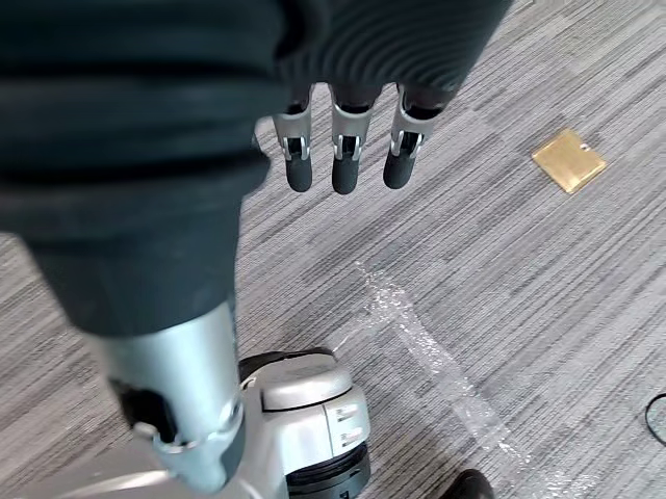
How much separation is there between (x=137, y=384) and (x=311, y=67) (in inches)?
2.59

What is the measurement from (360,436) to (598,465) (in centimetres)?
41.4

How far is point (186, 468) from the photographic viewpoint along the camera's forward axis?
74 mm

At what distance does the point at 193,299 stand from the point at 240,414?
4.0 cm

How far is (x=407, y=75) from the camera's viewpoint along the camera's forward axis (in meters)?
0.06

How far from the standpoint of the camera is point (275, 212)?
548 millimetres

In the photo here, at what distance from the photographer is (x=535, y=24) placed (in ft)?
2.04

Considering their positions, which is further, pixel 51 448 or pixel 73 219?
pixel 51 448

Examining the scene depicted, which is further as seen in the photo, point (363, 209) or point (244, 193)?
point (363, 209)

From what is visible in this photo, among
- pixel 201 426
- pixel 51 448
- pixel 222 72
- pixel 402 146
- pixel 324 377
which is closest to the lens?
pixel 222 72

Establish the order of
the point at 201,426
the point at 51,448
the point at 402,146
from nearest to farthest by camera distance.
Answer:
the point at 201,426 → the point at 402,146 → the point at 51,448

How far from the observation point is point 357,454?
26.7 cm

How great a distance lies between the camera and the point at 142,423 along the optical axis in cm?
6.4

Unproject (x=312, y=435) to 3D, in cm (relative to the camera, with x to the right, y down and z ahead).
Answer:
(-0.8, 13.5, 24.3)

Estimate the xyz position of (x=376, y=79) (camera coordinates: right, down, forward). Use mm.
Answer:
(10, -35, 60)

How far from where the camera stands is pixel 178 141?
44 millimetres

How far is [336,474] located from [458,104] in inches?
24.51

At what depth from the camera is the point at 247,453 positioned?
195 mm

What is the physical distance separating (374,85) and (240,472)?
200mm

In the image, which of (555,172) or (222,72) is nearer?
(222,72)

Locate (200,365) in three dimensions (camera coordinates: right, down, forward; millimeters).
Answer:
(-24, 21, 62)

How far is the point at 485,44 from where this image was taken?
0.06 m

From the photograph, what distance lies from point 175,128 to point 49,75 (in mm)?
30
